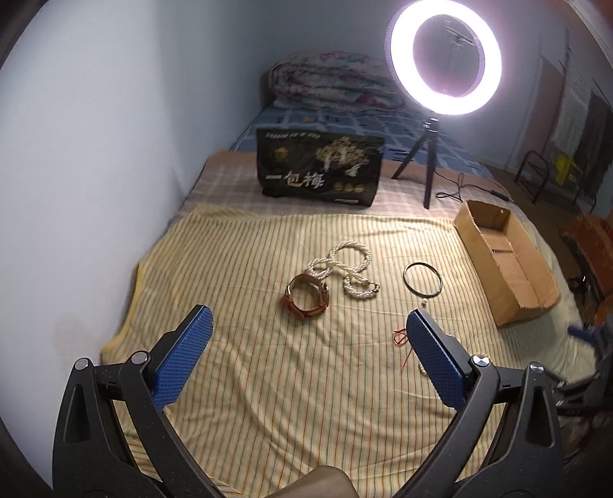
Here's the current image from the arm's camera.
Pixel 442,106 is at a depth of 37 cm.
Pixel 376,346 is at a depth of 27 cm.
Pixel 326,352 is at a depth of 26 cm.
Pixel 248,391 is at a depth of 22 cm.
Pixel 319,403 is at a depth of 22 cm.
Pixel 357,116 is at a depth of 103 cm.
